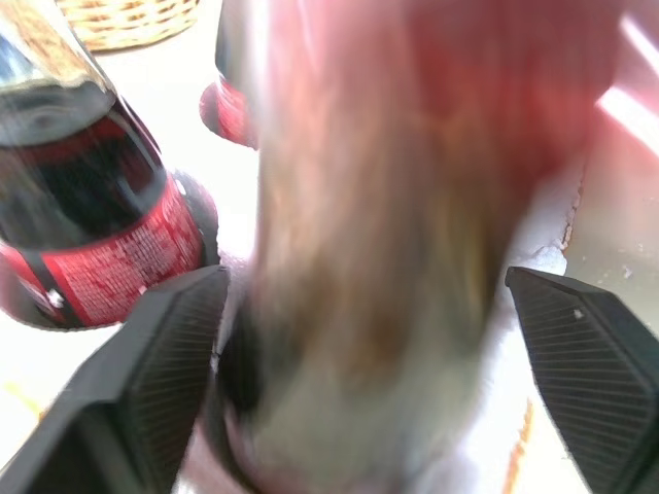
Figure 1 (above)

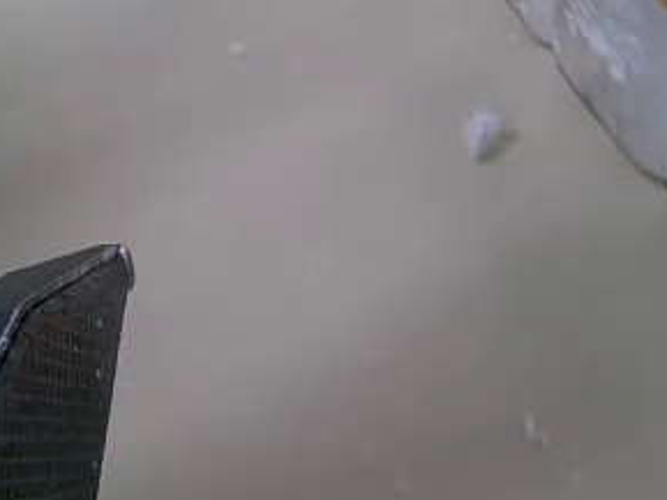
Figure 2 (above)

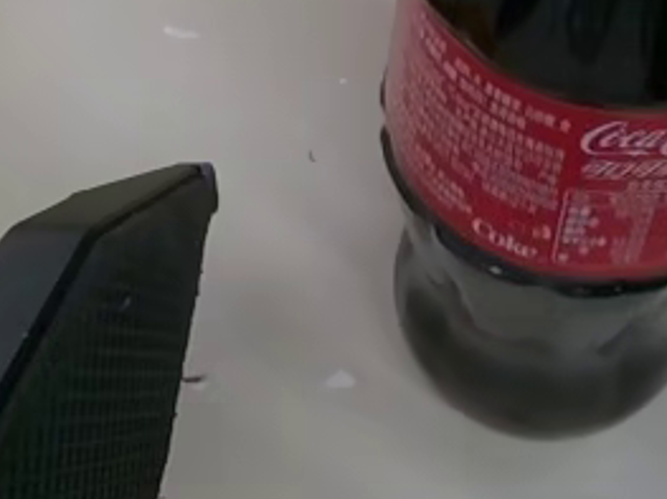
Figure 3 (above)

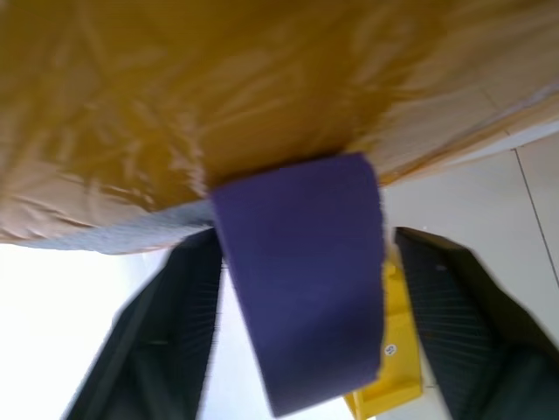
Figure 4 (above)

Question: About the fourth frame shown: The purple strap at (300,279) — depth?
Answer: approx. 0.075 m

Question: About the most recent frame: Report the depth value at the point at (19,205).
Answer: approx. 0.075 m

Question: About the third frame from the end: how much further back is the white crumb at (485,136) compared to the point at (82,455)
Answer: approx. 0.258 m

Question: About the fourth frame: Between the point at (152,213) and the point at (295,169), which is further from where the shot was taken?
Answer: the point at (152,213)

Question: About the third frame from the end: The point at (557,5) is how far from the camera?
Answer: approx. 0.319 m

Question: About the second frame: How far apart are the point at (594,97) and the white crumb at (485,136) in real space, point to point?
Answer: approx. 0.042 m

